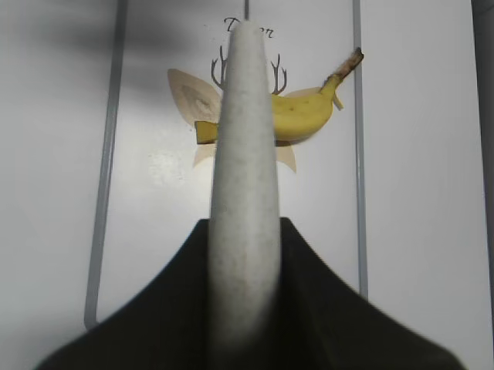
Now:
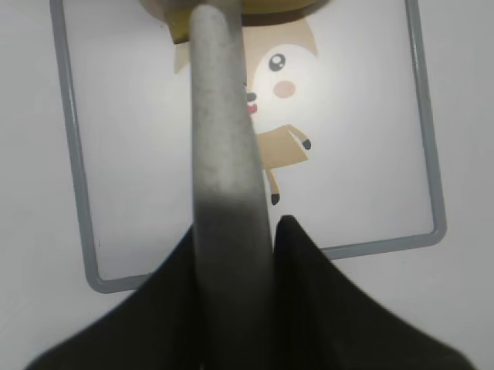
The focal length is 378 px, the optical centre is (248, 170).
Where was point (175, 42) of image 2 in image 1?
[198, 143]
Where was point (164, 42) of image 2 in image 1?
[190, 141]
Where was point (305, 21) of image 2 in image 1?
[290, 148]
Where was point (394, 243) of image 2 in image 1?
hidden
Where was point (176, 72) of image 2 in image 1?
[195, 164]
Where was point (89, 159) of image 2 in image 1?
[113, 218]
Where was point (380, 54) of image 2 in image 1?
[337, 180]
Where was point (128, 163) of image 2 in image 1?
[144, 226]
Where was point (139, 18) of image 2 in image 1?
[175, 121]
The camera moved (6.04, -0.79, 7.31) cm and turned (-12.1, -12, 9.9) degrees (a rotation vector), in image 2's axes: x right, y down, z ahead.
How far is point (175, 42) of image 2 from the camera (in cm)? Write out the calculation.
In image 1: (198, 143)
Lens distortion: small
With the camera's turn undone = (198, 143) rotated by (12.1, 12, -9.9) degrees = (266, 63)
Shift in x = 266 - 175 = 91 px
Pixels from centre = 266 - 248 = 18 px
Depth = (focal length × move right - pixels from centre × move ahead) / shift = (378 × 6.04 - 18 × 7.31) / 91 = (2283.12 - 131.58) / 91 = 2151.54 / 91 = 23.6 cm
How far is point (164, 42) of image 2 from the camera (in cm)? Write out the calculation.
In image 1: (190, 141)
Lens distortion: small
With the camera's turn undone = (190, 141) rotated by (12.1, 12, -9.9) degrees = (258, 63)
Shift in x = 258 - 164 = 94 px
Pixels from centre = 258 - 248 = 10 px
Depth = (focal length × move right - pixels from centre × move ahead) / shift = (378 × 6.04 - 10 × 7.31) / 94 = (2283.12 - 73.1) / 94 = 2210.02 / 94 = 23.5 cm
